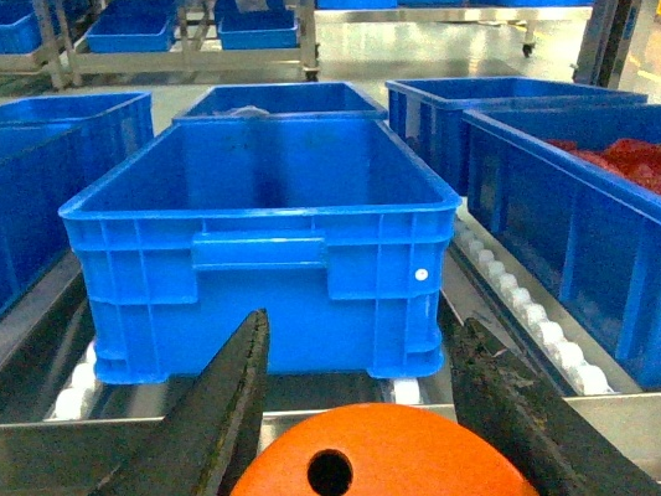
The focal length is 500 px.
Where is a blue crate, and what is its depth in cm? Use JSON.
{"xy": [316, 222], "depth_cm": 38.8}
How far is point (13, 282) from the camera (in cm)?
59.0
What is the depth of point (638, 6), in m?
0.965
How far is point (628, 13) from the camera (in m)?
0.974
